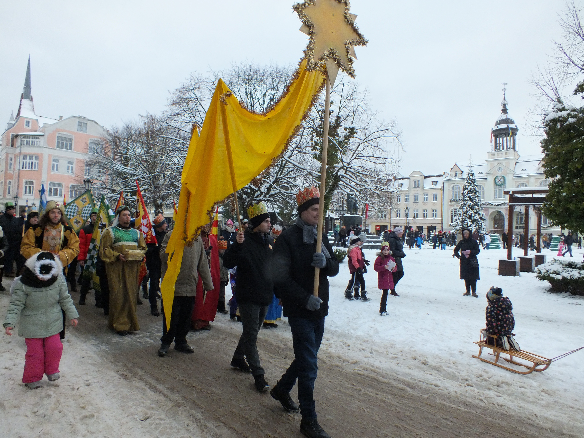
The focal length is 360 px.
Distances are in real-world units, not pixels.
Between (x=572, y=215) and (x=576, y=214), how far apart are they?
0.21 metres

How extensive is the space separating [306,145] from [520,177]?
5927cm

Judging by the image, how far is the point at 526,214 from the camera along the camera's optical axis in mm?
17641

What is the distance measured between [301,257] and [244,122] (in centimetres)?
194

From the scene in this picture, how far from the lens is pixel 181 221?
4188mm

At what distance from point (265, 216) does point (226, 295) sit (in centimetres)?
613

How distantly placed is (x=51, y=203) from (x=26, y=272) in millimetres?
1940

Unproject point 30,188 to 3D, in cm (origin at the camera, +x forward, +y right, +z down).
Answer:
(4844, -3492, -411)

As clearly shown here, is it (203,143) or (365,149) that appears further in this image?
(365,149)

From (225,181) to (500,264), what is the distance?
45.3ft

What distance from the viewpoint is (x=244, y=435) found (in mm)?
3162

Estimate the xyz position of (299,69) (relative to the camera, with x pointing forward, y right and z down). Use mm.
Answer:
(4066, 80, -1676)

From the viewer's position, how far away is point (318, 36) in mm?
3674

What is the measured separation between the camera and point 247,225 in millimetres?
6566

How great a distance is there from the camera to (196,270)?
5492 millimetres

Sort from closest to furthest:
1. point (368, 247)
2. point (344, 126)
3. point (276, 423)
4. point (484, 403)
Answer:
point (276, 423), point (484, 403), point (344, 126), point (368, 247)

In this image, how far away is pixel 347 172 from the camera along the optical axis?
66.1 ft

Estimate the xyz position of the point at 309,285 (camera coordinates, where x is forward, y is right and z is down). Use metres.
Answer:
(3.31, 0.16, 0.61)

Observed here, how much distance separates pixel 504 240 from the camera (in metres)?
32.2

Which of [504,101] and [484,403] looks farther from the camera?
[504,101]

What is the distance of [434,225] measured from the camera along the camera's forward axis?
73375mm

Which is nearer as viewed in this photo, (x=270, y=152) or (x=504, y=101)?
(x=270, y=152)

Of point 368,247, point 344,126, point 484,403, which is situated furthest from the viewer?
point 368,247
